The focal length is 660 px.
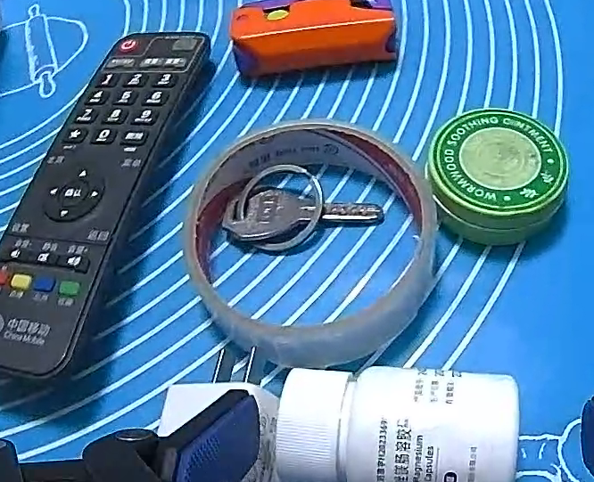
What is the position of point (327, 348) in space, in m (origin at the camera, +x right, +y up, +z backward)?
(0.009, -0.032, -0.196)

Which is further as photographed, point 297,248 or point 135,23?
point 135,23

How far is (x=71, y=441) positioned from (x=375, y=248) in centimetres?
12.2

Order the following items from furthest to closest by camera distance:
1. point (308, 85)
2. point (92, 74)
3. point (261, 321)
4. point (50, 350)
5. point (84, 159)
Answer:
point (92, 74) → point (308, 85) → point (84, 159) → point (261, 321) → point (50, 350)

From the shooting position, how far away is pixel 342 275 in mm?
224

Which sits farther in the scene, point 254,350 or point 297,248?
point 297,248

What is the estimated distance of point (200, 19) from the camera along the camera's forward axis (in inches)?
12.39

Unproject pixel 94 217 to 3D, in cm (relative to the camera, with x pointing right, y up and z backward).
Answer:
(-7.1, 0.8, -22.7)

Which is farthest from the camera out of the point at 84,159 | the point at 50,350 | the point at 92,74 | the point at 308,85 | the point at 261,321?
the point at 92,74

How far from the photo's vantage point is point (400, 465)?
6.07 inches

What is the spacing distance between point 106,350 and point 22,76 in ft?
0.558

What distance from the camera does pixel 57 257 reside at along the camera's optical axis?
0.716 ft

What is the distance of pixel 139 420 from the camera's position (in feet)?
0.675

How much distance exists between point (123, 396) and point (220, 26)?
7.16 inches

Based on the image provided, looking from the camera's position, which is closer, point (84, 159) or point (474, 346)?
point (474, 346)

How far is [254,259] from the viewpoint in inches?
9.17

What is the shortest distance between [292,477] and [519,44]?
0.209 m

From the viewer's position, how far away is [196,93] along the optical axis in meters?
0.285

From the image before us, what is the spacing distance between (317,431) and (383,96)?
0.152m

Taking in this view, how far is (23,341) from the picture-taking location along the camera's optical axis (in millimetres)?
202

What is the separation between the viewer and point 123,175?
237 mm

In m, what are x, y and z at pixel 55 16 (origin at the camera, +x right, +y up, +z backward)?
(-0.139, 0.123, -0.342)

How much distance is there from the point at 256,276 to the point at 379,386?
3.02 inches
